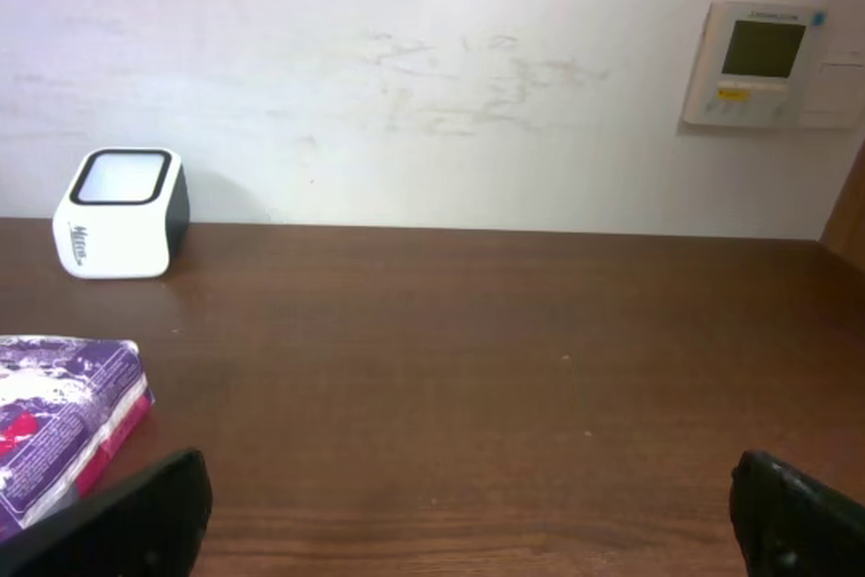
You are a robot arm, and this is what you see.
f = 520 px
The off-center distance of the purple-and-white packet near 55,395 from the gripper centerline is 20.3 cm to the left.
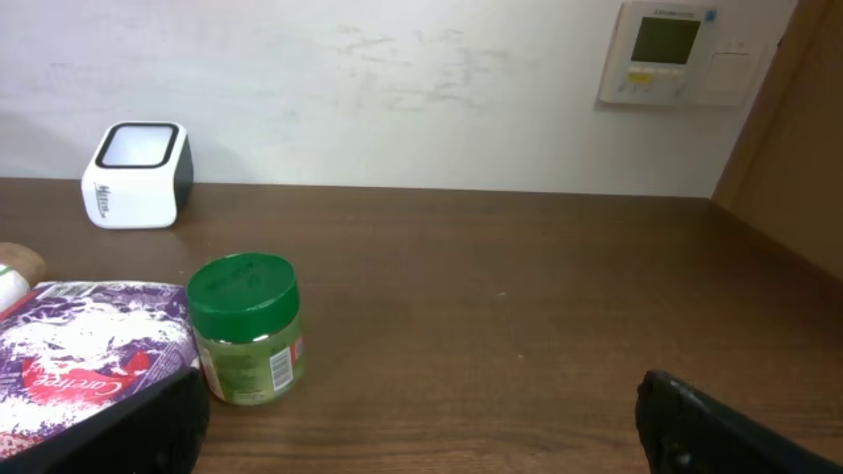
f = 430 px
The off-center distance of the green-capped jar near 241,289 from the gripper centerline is 11.0 cm to the left.
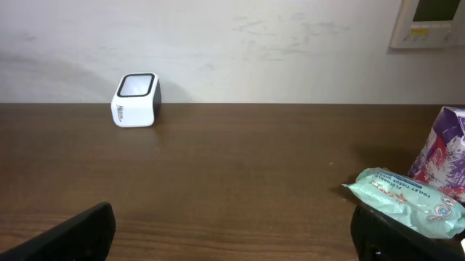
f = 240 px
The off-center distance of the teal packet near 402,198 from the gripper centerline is 21.2 cm to the right.
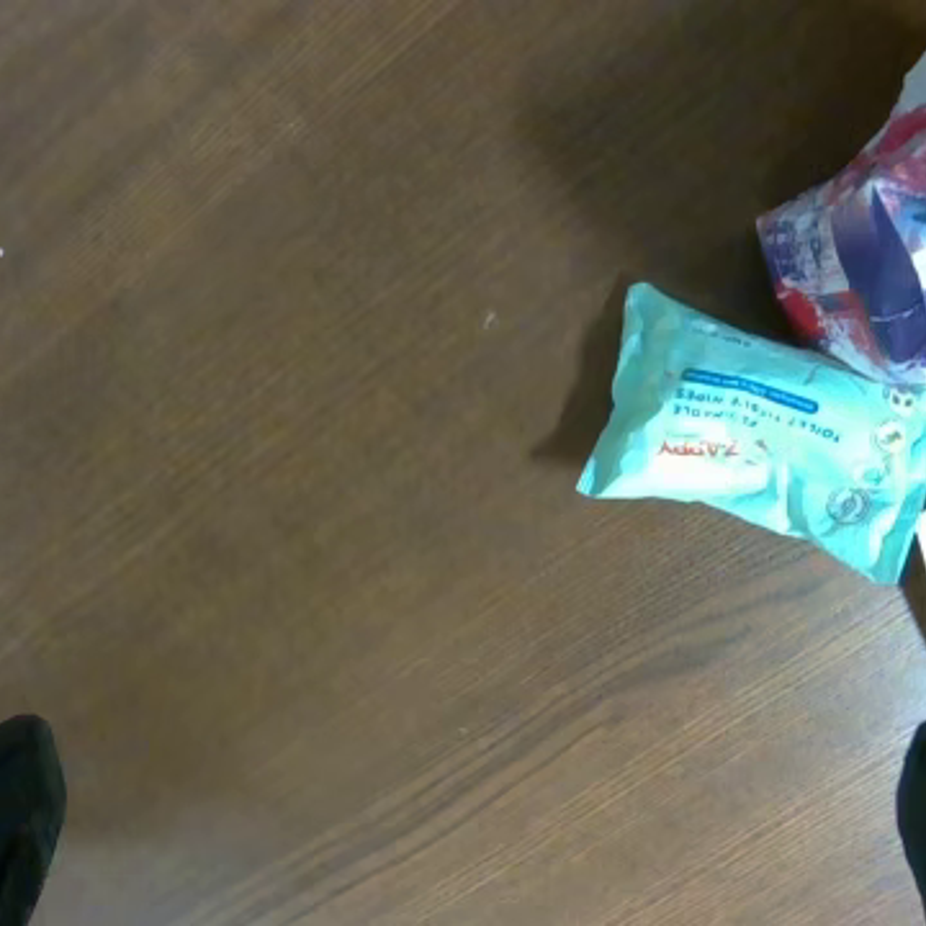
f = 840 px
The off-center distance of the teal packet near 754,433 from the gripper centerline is 10.2 cm to the right.
